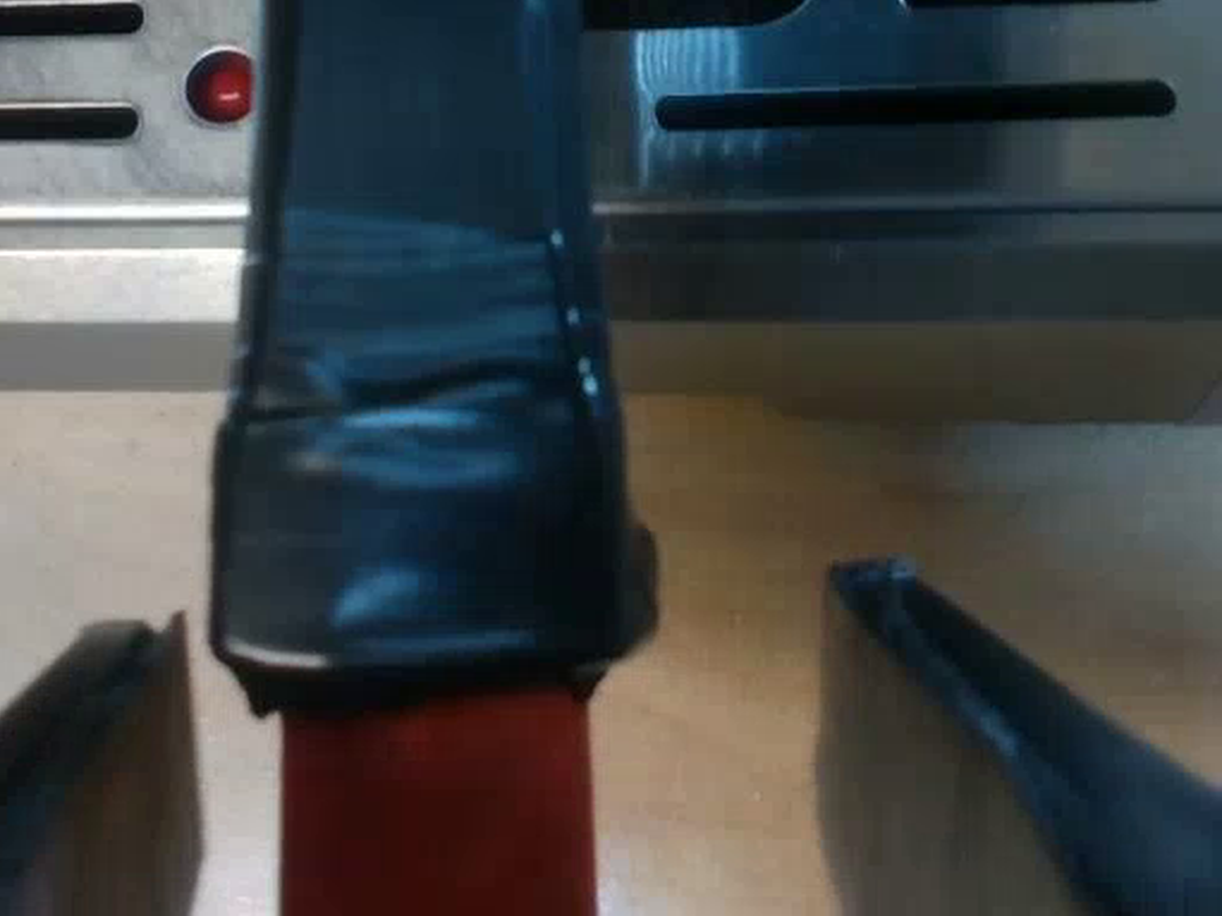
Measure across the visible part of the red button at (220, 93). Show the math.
True size ≈ 1.0 cm
Opposite edges: (220, 51), (220, 123)
Apparent size = 123 - 51 = 72 px
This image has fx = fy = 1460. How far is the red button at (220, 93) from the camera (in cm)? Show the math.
Distance from the camera = focal length · true size / apparent size = 1460 · 1.0 / 72 = 20.3 cm
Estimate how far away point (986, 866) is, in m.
0.091
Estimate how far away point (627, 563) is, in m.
0.088
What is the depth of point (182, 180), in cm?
20.6
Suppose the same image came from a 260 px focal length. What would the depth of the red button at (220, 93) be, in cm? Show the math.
Distance from the camera = focal length · true size / apparent size = 260 · 1.0 / 72 = 3.6 cm
